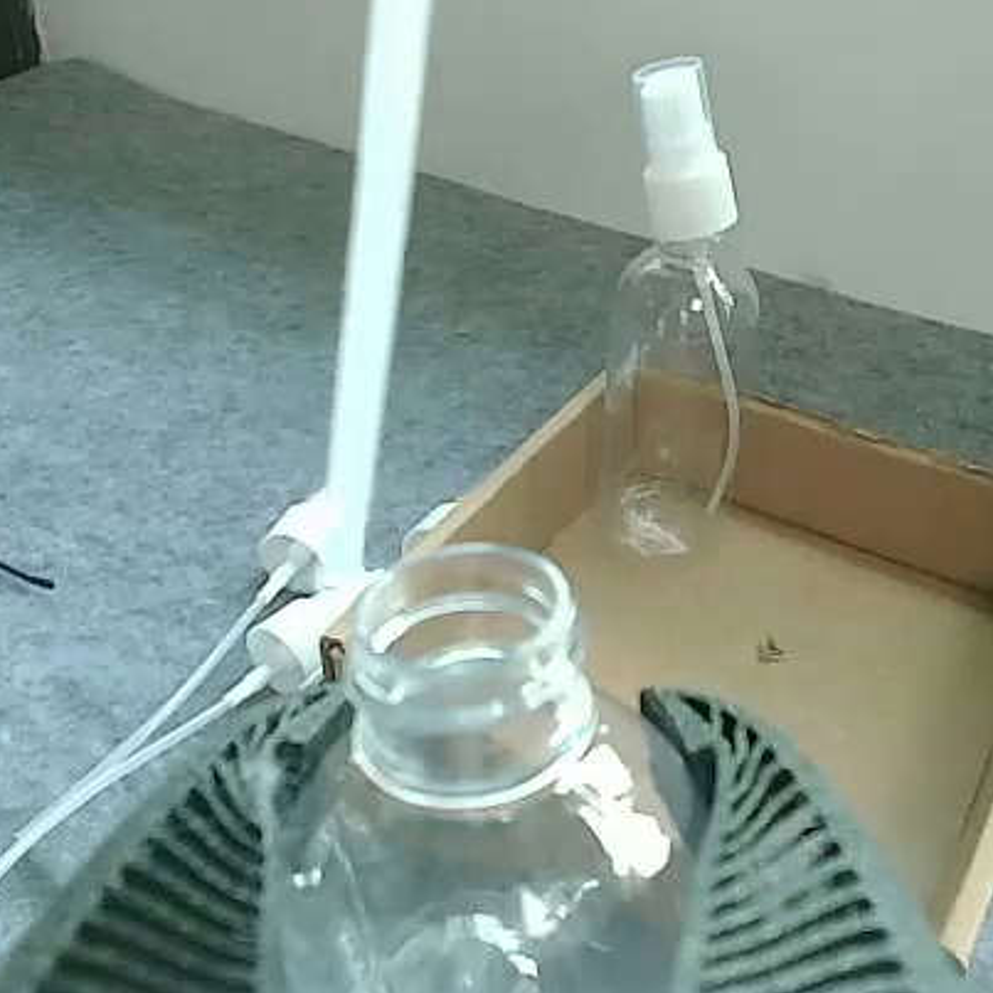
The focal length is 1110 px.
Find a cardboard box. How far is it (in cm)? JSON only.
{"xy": [885, 597], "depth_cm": 33.4}
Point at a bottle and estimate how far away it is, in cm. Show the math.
Location: (683, 314)
Edges: (614, 301), (756, 315)
Apparent span = sqrt((756 - 614)^2 + (315 - 301)^2) = 143 px
True span: about 4.0 cm
Depth = focal length * true span / apparent span = 1110 * 4.0 / 143 = 31.0 cm
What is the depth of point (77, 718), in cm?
29.6
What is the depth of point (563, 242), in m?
0.52
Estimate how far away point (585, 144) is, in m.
0.52
